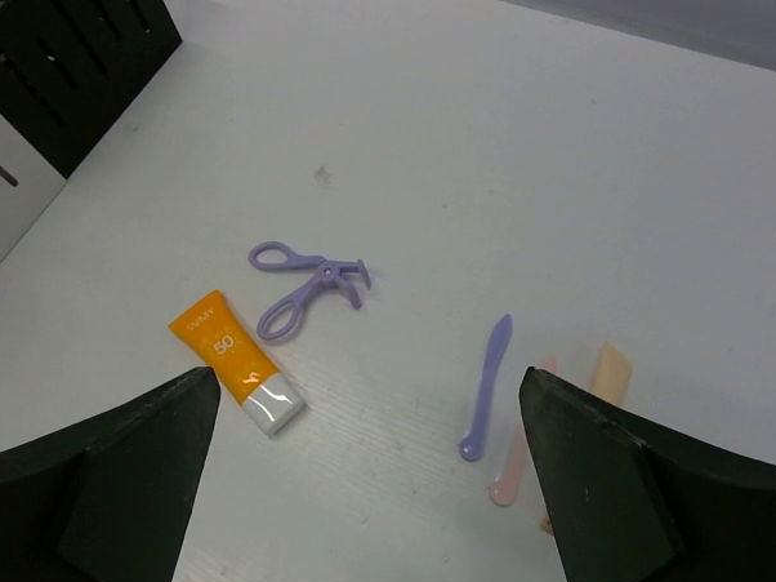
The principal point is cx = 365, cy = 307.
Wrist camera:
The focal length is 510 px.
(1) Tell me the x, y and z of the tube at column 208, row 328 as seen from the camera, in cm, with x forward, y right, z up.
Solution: (36.5, -11.3, -1.5)
